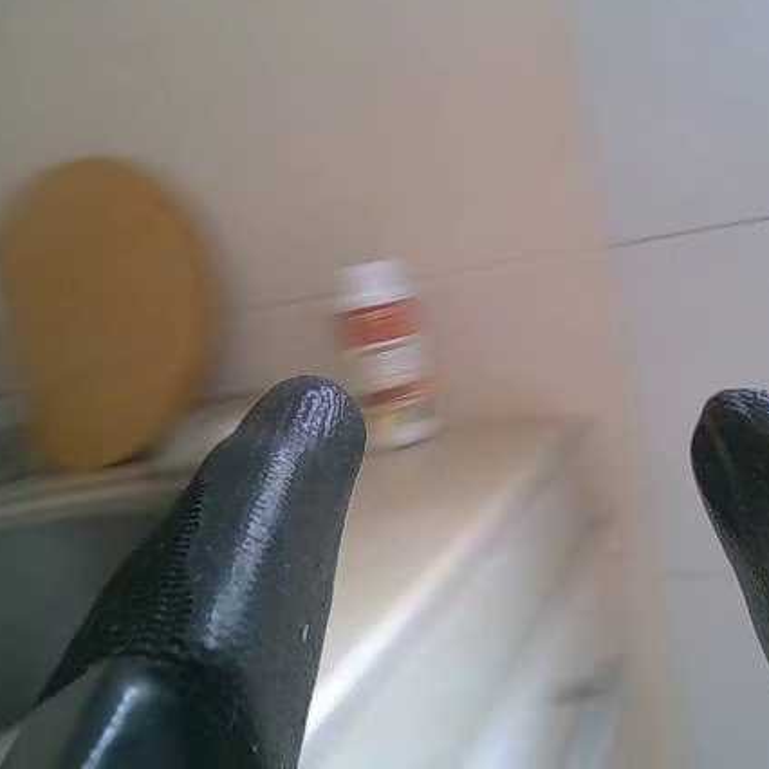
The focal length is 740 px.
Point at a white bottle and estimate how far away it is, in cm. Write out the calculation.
Location: (379, 316)
Edges: (348, 361), (423, 347)
Size in the image = √((423 − 348)² + (361 − 347)²) = 76 px
Real size ≈ 6.2 cm
Depth = focal length × real size / size in the image = 740 × 6.2 / 76 = 60.4 cm
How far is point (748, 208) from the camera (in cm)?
48.1
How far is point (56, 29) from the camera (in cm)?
78.3
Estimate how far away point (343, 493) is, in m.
0.093
